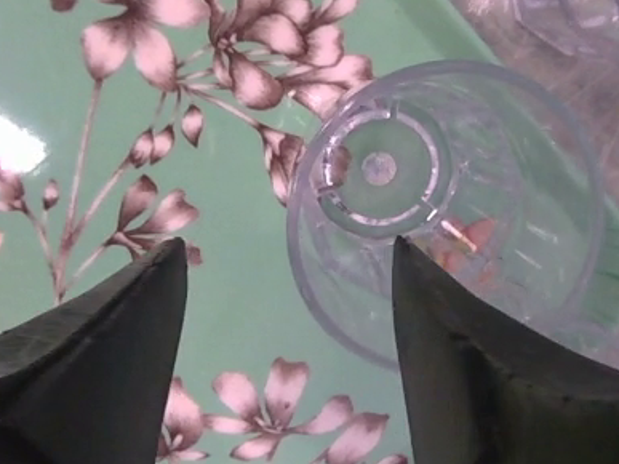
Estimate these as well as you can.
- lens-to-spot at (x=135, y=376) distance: 0.109 m
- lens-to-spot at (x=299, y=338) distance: 0.264 m
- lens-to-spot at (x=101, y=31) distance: 0.224 m
